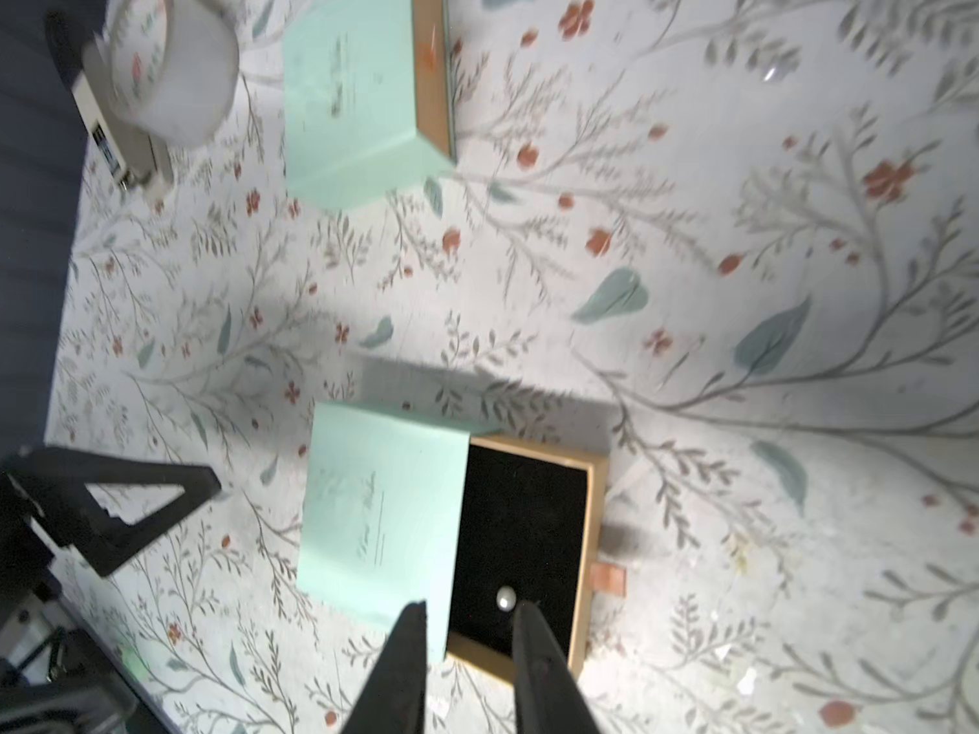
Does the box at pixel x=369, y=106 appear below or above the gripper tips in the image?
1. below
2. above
2. above

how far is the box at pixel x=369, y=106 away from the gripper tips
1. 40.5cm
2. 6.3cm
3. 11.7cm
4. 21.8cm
4. 21.8cm

